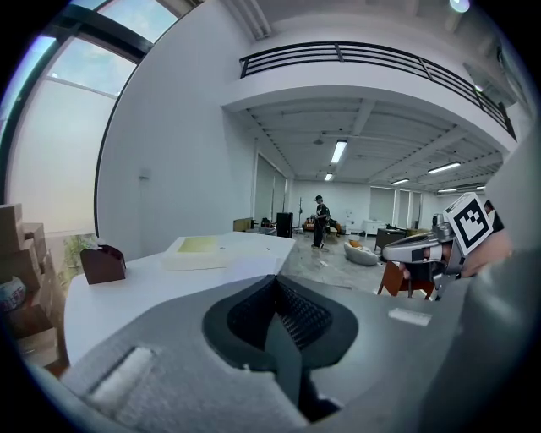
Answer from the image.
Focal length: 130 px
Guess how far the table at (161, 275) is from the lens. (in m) 0.36 meters
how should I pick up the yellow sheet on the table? Slide it to the table edge, then pinch it gently
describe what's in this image A fisheye view from a gripper over a white table with papers and a dark red box, in a large white-walled room with stacked cardboard boxes on the left, a balcony above and a person standing in the background.
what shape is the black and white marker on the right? Flat square
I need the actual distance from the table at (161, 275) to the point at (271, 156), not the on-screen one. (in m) 3.65 meters
